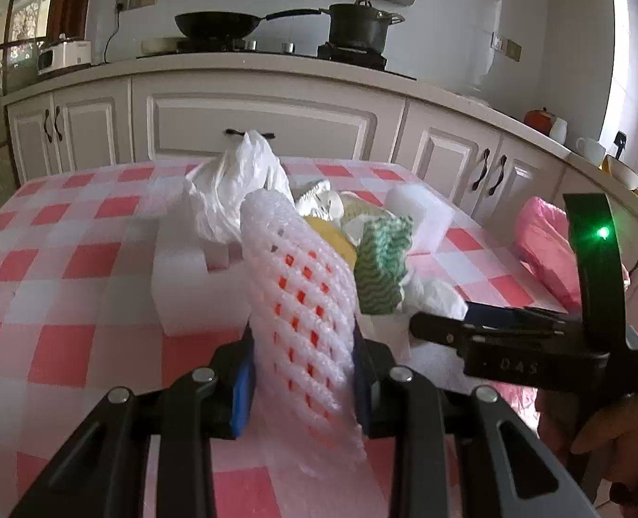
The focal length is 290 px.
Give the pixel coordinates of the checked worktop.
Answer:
[47, 279]

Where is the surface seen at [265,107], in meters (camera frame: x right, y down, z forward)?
(-0.127, -0.368, 0.624)

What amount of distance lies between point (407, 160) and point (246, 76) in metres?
0.456

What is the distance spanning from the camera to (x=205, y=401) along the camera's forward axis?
6.9 centimetres

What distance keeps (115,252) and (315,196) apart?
8.27 inches

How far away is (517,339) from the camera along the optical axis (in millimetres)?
117

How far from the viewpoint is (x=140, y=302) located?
19.7 centimetres

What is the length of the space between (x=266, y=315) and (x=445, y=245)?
12.50 inches

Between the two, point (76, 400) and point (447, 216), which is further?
point (447, 216)

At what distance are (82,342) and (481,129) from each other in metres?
0.863

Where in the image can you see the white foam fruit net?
(300, 298)

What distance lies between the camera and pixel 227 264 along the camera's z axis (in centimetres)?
17.9

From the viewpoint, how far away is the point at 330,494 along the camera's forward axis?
0.119 m

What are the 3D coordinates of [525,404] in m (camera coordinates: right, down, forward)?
(0.173, 0.122, 0.171)

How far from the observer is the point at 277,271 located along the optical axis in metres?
0.100

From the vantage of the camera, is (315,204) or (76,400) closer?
(76,400)

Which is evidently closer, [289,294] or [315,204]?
[289,294]

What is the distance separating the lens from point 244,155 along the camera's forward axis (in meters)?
0.170

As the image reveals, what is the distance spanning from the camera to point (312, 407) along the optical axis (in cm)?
8.5
